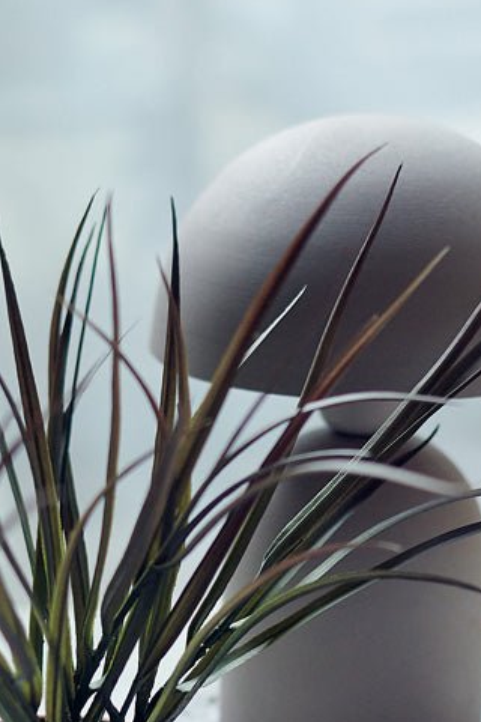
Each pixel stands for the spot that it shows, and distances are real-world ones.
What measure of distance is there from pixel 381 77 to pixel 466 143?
962 mm

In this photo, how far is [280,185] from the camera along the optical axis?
85 cm

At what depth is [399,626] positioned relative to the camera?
84 centimetres

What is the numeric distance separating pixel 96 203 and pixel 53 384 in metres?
1.19

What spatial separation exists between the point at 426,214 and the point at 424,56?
1.02 m

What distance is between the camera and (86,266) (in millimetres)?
1833

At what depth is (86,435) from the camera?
1.91m

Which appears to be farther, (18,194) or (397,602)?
(18,194)

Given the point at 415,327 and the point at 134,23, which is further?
the point at 134,23

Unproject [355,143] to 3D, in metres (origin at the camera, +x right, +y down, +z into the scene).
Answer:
(0.06, -0.11, 0.86)

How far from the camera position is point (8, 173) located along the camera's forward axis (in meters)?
1.85

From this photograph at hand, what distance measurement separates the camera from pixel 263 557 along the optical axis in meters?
0.81

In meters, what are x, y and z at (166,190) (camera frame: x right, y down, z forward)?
(-0.09, -0.20, 1.88)

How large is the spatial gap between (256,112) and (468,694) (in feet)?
3.54

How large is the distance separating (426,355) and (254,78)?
3.57ft

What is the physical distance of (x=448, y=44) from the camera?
1.80 meters

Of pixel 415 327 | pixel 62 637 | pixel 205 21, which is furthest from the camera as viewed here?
pixel 205 21

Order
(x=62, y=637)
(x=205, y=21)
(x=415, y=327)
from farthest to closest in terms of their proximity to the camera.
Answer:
(x=205, y=21), (x=415, y=327), (x=62, y=637)

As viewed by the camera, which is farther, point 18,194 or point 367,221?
point 18,194

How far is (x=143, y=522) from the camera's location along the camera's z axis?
628 mm

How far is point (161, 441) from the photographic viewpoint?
66cm

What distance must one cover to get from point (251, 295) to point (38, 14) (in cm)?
111

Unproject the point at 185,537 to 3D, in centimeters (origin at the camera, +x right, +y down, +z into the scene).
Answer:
(-2, 7, 65)
